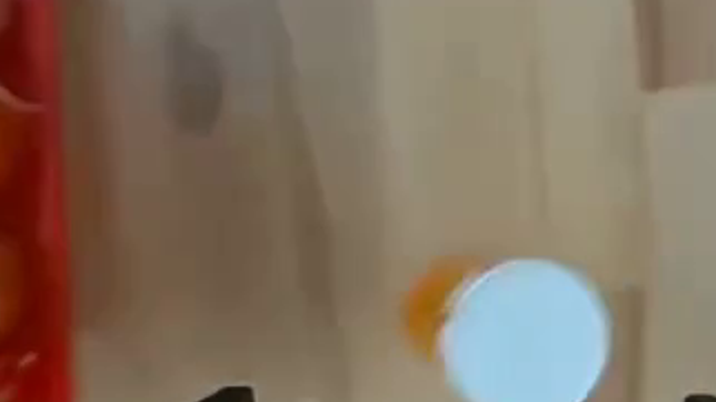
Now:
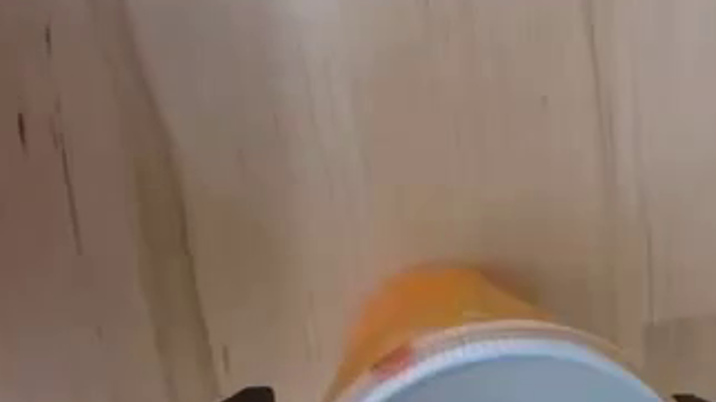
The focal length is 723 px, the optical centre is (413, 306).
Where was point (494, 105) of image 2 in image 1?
[488, 179]
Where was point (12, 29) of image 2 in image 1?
[240, 135]
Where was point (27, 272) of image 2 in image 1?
[237, 267]
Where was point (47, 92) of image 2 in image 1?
[256, 168]
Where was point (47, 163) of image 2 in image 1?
[253, 206]
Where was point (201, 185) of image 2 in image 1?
[335, 219]
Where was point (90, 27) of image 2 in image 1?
[282, 135]
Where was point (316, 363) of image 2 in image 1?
[394, 319]
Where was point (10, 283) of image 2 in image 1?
[226, 273]
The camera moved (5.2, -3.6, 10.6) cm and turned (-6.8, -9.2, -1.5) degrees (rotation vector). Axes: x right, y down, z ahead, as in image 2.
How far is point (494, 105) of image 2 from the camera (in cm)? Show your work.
In image 1: (488, 179)
Lens distortion: small
With the camera's turn undone = (488, 179) rotated by (6.8, 9.2, 1.5) degrees = (617, 86)
Shift in x = 617 − 494 = 123 px
Pixels from centre = 617 − 413 = 204 px
Depth = (focal length × move right − pixels from centre × move ahead) ÷ shift = (723 × 5.2 − 204 × 10.6) ÷ 123 = (3759.6 − 2162.4) ÷ 123 = 1597.2 ÷ 123 = 13.0 cm
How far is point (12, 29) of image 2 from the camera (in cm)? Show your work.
In image 1: (240, 135)
Lens distortion: small
With the camera's turn undone = (240, 135) rotated by (6.8, 9.2, 1.5) degrees = (361, 44)
Shift in x = 361 − 12 = 349 px
Pixels from centre = 361 − 413 = -52 px
Depth = (focal length × move right − pixels from centre × move ahead) ÷ shift = (723 × 5.2 − (-52) × 10.6) ÷ 349 = (3759.6 − (-551.2)) ÷ 349 = 4310.8 ÷ 349 = 12.4 cm
